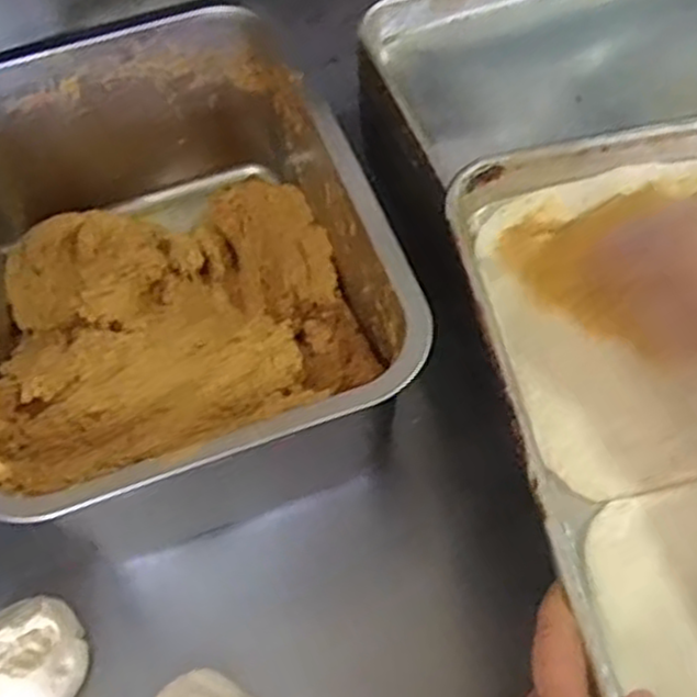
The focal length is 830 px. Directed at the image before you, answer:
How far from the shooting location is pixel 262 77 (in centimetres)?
64.6

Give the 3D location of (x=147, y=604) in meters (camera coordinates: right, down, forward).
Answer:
(-0.128, 0.163, 0.523)

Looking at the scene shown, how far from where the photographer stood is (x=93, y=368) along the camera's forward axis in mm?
495

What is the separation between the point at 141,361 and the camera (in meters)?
0.50

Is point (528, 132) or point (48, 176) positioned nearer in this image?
point (528, 132)

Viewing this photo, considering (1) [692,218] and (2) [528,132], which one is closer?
(1) [692,218]

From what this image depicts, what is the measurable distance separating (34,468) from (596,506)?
0.30 meters

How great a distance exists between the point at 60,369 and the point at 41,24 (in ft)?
1.64

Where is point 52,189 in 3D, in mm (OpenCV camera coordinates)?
(-246, -132, 700)

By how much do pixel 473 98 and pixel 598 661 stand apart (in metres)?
0.40

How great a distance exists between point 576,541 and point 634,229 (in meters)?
0.15

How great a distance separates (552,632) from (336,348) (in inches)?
9.63

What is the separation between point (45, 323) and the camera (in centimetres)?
58.3

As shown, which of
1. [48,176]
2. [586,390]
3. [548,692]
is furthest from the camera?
[48,176]

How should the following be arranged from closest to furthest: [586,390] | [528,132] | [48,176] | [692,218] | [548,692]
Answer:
[548,692] → [692,218] → [586,390] → [528,132] → [48,176]

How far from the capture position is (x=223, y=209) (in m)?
0.66

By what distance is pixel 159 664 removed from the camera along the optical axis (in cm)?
51.1

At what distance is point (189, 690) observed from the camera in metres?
0.47

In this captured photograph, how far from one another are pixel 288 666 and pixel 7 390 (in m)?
0.24

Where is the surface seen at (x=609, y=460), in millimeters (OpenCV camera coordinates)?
(128, 55, 401)

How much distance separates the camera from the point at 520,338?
1.445 ft

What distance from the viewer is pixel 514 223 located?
1.581 feet

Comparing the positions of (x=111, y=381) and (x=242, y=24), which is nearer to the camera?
(x=111, y=381)
